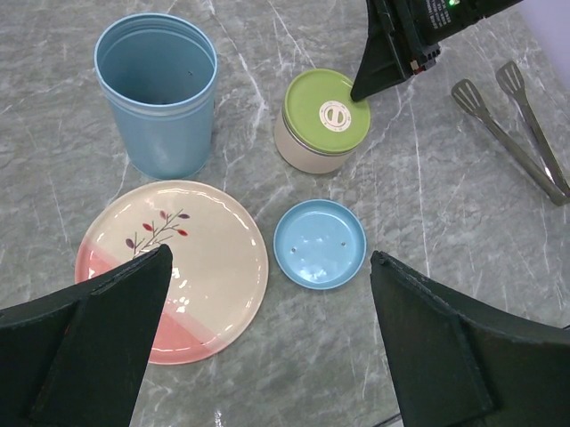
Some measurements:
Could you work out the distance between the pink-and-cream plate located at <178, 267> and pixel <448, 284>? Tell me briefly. Best guess: 36.5 centimeters.
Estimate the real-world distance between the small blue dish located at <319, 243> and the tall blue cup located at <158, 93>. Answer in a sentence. I'd say 27.0 centimeters.
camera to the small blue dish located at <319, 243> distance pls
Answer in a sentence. It's about 44.6 centimeters away.
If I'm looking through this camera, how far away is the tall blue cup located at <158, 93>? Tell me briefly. Maybe 42.2 centimeters.
